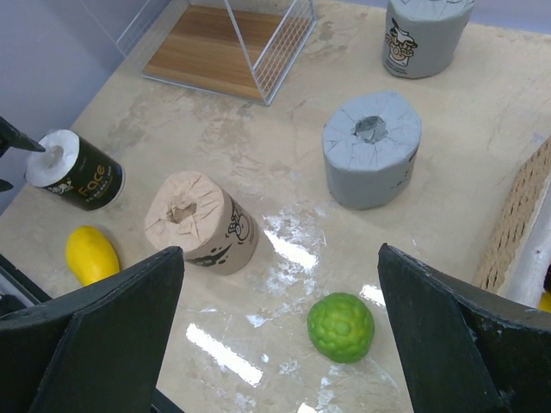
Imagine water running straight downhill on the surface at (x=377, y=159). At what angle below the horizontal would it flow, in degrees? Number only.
5

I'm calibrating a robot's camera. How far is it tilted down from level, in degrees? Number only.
62

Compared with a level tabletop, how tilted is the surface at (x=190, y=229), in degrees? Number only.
3

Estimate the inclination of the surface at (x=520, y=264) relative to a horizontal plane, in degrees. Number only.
87

